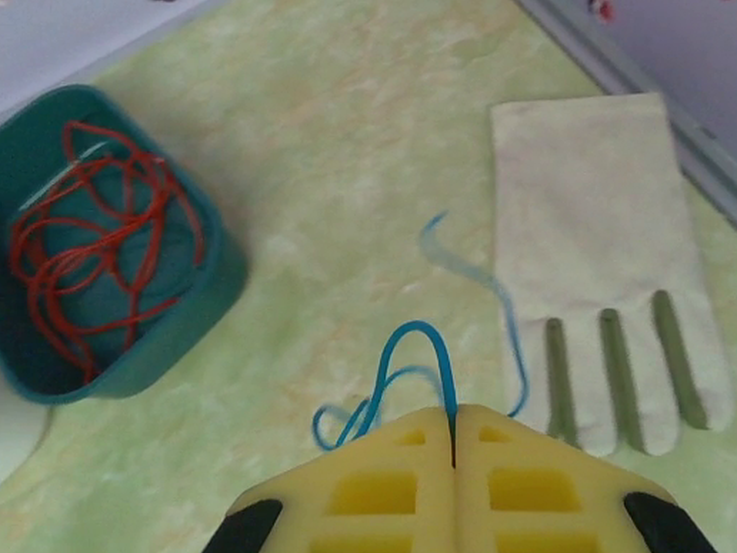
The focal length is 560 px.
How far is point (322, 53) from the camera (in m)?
0.502
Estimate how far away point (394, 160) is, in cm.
44.3
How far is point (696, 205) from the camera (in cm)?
38.7
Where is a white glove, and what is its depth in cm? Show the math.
Pixel: (599, 232)
Opposite edges: (581, 97), (626, 442)
Size in pixels = sqrt((626 - 581)^2 + (442 - 97)^2) = 348 px
True size: about 24.6 cm
Distance from the camera = focal length * true size / size in pixels = 560 * 24.6 / 348 = 39.6 cm
